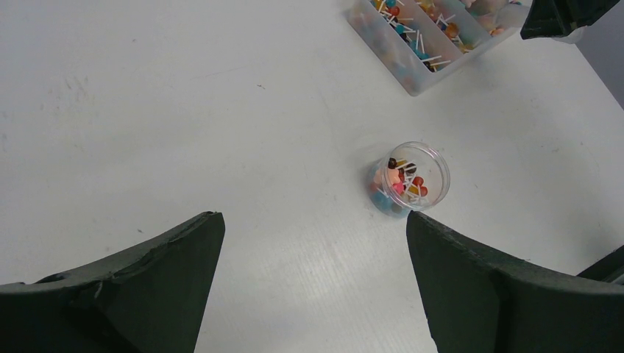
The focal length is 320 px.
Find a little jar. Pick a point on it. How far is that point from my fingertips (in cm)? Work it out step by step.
Where the fingertips would meet: at (313, 219), depth ≈ 14.9 cm
Little jar: at (408, 179), depth ≈ 39.9 cm
Forward = object depth − fingertip depth = 39.9 − 14.9 = 25.0 cm
Right of the fingertips ≈ 11.6 cm
Down from the fingertips ≈ -1.8 cm
Straight-line distance = √(forward² + right² + down²) = √(25.0² + 11.6² + (-1.8)²) = 27.6 cm
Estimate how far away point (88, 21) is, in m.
0.421
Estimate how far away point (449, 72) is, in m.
0.498
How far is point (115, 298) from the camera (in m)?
0.071
